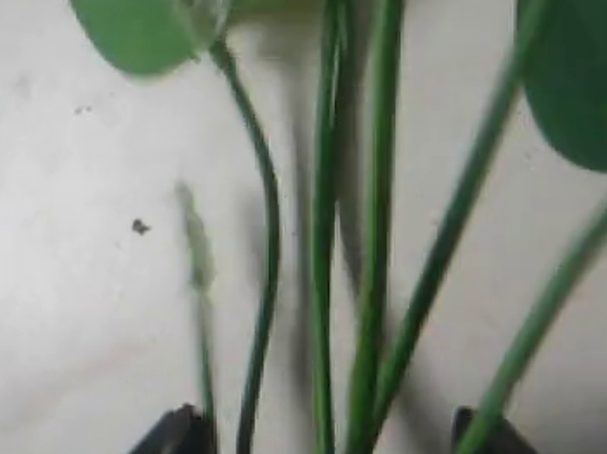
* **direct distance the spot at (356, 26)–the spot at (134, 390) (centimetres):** 8.5
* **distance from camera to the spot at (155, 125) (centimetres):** 17.7
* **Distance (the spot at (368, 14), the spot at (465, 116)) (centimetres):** 2.7
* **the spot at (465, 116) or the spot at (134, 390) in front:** spot at (465, 116)
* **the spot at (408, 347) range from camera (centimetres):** 15.3
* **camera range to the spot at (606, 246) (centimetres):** 13.9
